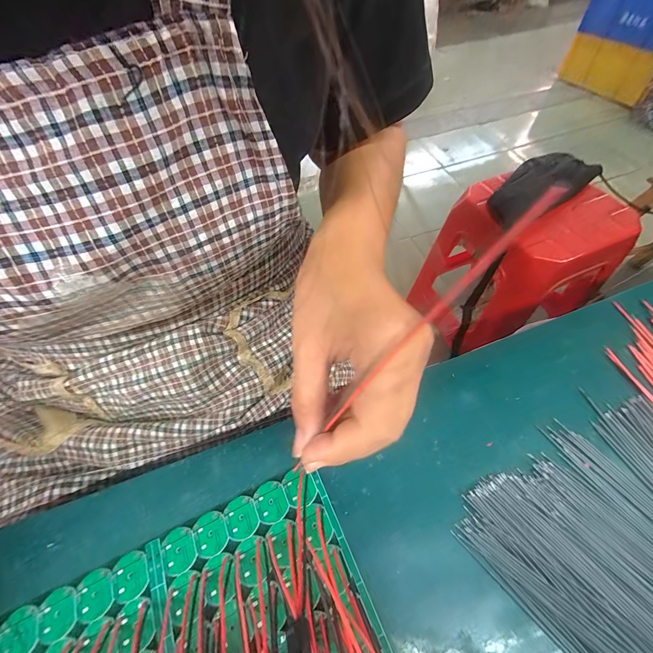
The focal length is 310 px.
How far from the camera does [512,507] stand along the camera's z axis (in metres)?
0.18

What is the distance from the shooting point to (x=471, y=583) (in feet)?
0.55

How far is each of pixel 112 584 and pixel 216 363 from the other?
5.93 inches

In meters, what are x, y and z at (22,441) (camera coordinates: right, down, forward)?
(-0.263, 0.099, 0.268)

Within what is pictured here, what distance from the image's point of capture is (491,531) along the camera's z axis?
0.18m

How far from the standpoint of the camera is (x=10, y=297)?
0.479 feet

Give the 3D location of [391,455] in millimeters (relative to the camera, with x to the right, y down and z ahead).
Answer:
(43, 85, 205)

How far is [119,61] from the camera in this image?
0.388 feet

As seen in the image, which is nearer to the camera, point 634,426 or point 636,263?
point 634,426

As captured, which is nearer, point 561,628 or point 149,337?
point 561,628

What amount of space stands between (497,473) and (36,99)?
29.2cm

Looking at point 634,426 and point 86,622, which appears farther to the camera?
point 634,426

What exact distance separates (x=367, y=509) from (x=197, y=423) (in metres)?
0.16

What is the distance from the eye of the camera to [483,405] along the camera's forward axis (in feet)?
0.72

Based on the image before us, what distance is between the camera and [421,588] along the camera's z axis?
0.17 meters

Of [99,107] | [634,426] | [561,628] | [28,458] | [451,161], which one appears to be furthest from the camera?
[451,161]

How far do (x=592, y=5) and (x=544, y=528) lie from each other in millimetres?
2840

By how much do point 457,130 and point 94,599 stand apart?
223.4cm

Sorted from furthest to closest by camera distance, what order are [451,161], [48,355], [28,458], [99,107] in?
[451,161] > [28,458] > [48,355] > [99,107]

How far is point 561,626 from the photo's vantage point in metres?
0.16

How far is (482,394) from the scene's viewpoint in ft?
0.73

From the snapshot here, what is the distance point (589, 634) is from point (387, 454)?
4.87 inches

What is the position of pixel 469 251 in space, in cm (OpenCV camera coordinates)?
(34.8, -18.1, 74.9)
